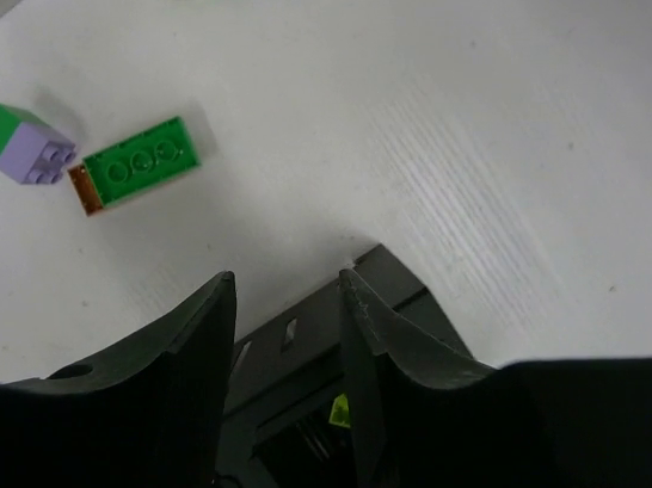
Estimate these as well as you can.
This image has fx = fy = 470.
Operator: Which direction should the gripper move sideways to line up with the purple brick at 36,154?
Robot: left
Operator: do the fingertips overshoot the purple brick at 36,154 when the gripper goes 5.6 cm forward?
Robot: no
